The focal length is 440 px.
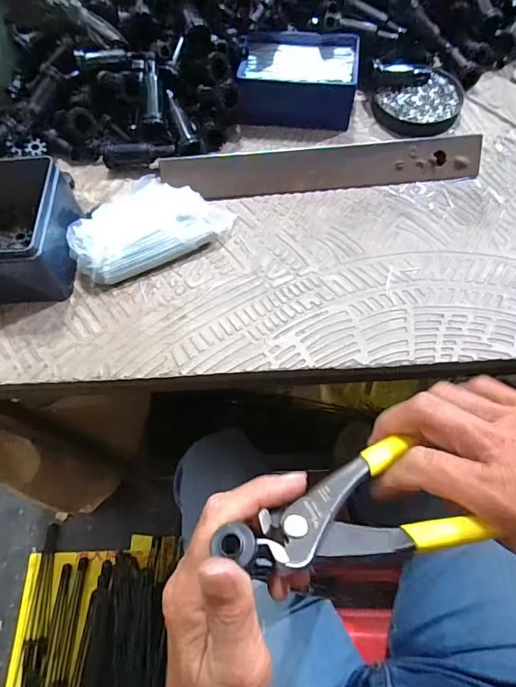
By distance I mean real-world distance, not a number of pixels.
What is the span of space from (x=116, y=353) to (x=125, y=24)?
31.8 centimetres

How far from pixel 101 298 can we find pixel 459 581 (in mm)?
438

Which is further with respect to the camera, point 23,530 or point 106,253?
point 23,530

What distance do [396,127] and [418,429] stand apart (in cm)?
33.7

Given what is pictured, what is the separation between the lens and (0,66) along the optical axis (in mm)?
428

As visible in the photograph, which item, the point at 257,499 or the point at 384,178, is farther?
the point at 384,178

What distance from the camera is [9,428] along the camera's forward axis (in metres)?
0.525

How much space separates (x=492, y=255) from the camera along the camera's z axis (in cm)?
36.5

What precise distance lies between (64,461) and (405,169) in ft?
1.864

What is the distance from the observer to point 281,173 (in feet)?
1.318

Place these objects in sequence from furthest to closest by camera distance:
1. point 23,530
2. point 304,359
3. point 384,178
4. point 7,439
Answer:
point 23,530
point 7,439
point 384,178
point 304,359

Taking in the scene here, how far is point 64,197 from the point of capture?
14.83 inches

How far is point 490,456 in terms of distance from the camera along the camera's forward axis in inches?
7.58

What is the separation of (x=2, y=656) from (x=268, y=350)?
103.5 cm

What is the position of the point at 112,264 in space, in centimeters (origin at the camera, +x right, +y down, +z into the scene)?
(-11.5, -6.2, 34.9)

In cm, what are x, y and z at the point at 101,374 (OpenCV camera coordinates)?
(-11.7, 2.3, 32.9)

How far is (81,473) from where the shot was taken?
670 mm

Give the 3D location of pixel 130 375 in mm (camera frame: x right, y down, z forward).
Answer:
(-94, 24, 327)

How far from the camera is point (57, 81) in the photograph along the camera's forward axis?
0.404 metres

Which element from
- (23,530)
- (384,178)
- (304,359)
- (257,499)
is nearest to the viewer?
(257,499)

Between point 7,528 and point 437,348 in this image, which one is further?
point 7,528

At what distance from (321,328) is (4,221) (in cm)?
29.2

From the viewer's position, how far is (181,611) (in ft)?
0.626
